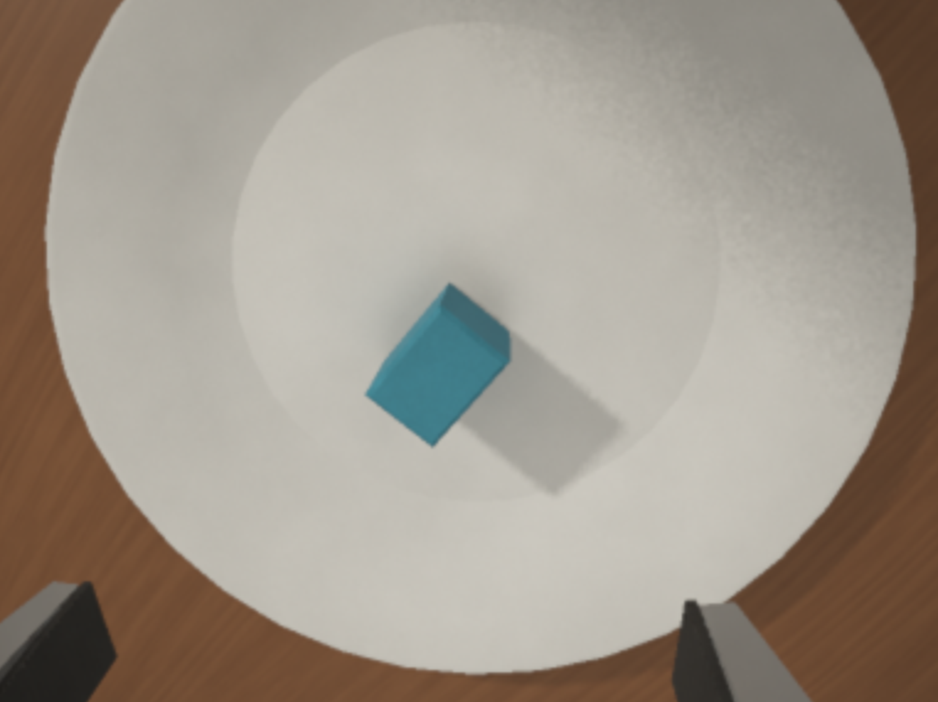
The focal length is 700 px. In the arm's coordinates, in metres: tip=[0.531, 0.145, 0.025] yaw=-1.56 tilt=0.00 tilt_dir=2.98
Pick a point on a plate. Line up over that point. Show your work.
Plate: at (515, 161)
Spot straight below the gripper: (427, 431)
Gap right in the picture ≈ 0.022 m
Gap up in the picture ≈ 0.062 m
Picture right, in the arm's axes = (cos(yaw), sin(yaw)) = (cos(-1.56), sin(-1.56)) = (0.011, -1.000)
Picture up, in the arm's axes = (-sin(yaw), cos(yaw)) = (1.000, 0.011)
Move = gap right × picture right + gap up × picture up = 0.022 × (0.011, -1.000) + 0.062 × (1.000, 0.011) = (0.062, -0.021) m
Target = tip + move = (0.531, 0.145) + (0.062, -0.021) = (0.593, 0.124) m
Length of the move = √(0.062² + (-0.021)²) = 0.065 m
Lined up before moving (within 0.02 m)? 0.065 ≥ 0.02, so no
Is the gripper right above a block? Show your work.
Block: at (441, 365)
Spot straight below the gripper: (427, 431)
Gap right in the picture ≈ 0.004 m
Gap up in the picture ≈ 0.017 m
Picture right, in the arm's axes = (cos(yaw), sin(yaw)) = (cos(-1.56), sin(-1.56)) = (0.011, -1.000)
Picture up, in the arm's axes = (-sin(yaw), cos(yaw)) = (1.000, 0.011)
Move = gap right × picture right + gap up × picture up = 0.004 × (0.011, -1.000) + 0.017 × (1.000, 0.011) = (0.017, -0.004) m
Target = tip + move = (0.531, 0.145) + (0.017, -0.004) = (0.548, 0.141) m
Length of the move = √(0.017² + (-0.004)²) = 0.017 m
Lined up (within 0.02 m)? 0.017 < 0.02, so yes
